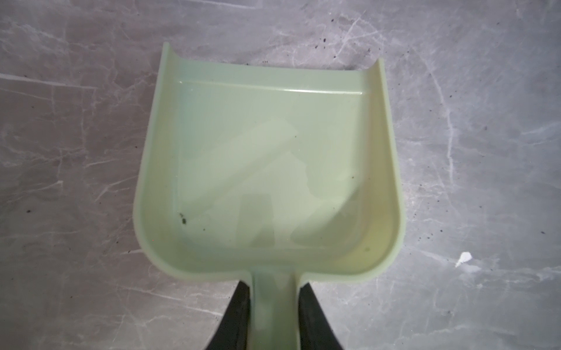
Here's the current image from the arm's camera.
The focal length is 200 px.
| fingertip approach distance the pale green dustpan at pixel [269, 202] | 2.9 centimetres |
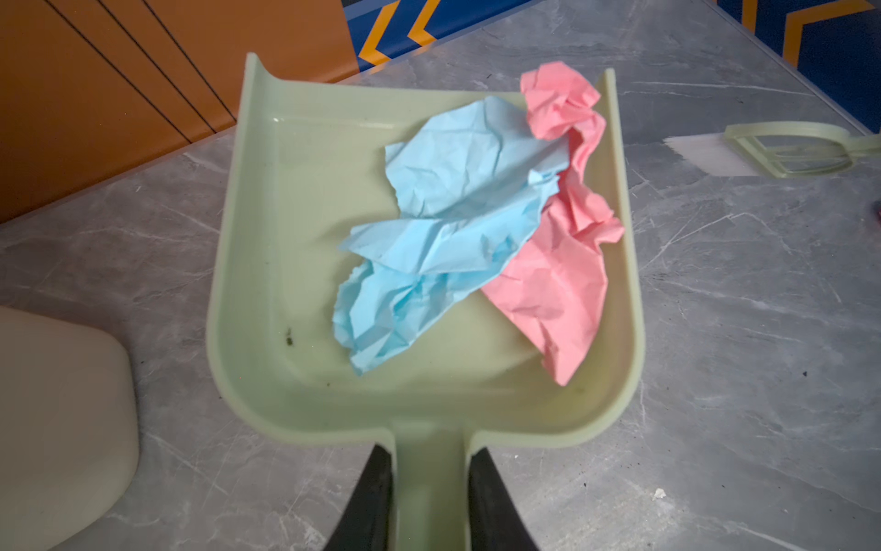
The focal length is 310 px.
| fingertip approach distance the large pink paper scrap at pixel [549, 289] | 3.2 centimetres |
